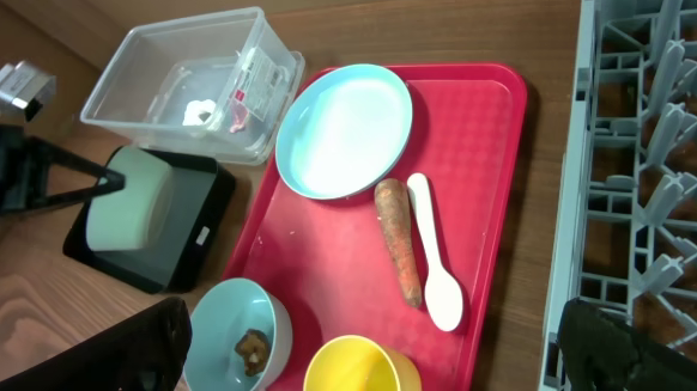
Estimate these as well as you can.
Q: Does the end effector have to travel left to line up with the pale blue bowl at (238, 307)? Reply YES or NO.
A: YES
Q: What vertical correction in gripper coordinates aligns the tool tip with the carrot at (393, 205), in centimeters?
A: down 11.4
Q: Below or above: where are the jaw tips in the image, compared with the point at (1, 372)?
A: above
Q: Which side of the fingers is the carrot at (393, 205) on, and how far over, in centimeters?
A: right 1.7
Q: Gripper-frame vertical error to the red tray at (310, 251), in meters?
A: down 0.188
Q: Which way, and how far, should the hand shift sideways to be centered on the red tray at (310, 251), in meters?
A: left 0.073
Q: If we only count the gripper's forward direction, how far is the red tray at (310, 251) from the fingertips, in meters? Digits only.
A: 0.289
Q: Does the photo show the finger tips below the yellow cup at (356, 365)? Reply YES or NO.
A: NO
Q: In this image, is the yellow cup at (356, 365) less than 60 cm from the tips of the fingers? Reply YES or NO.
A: YES
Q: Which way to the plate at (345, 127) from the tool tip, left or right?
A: left
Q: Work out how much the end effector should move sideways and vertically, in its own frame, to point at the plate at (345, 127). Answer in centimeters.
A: left 3.9, down 7.7
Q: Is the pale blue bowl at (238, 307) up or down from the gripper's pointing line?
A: down
